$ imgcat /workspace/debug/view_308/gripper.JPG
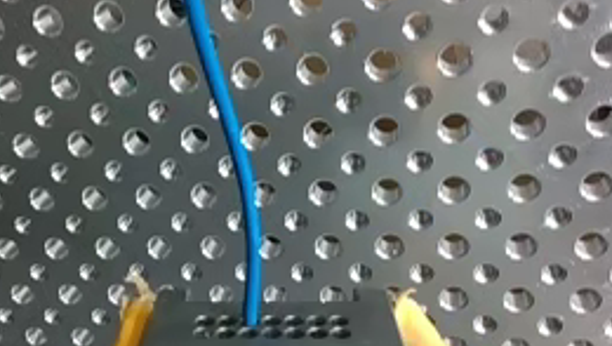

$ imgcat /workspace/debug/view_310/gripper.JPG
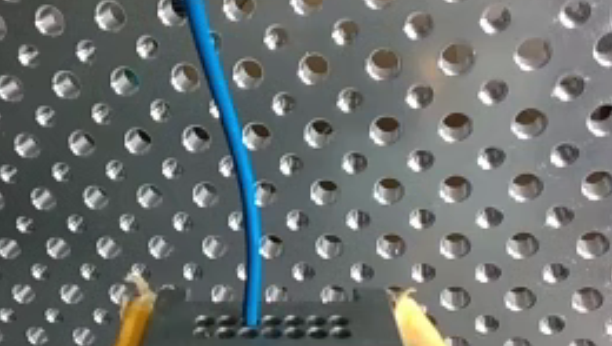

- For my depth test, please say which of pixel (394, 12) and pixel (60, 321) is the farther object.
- pixel (60, 321)
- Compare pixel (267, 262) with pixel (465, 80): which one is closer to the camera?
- pixel (465, 80)
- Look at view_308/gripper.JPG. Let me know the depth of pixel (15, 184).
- 24.4 cm
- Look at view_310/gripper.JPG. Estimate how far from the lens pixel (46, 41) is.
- 22.1 cm
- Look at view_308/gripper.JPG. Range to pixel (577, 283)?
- 23.0 cm
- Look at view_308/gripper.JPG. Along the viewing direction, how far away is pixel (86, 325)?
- 26.7 cm
